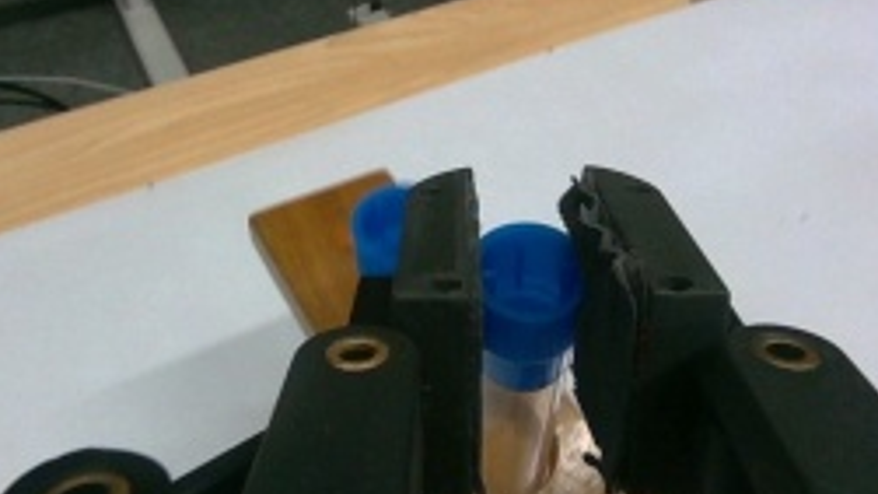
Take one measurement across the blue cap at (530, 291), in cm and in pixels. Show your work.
Actual size ≈ 2.0 cm
Edge pixels: (528, 225), (535, 386)
Size in the image = √((535 − 528)² + (386 − 225)²) = 161 px
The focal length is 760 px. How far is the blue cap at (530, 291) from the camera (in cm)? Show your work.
Depth = focal length × actual size / size in the image = 760 × 2.0 / 161 = 9.4 cm
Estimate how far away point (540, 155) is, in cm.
32.4
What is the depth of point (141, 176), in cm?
34.0
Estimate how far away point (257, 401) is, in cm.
23.6
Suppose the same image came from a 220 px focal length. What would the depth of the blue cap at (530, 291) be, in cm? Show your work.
Depth = focal length × actual size / size in the image = 220 × 2.0 / 161 = 2.7 cm
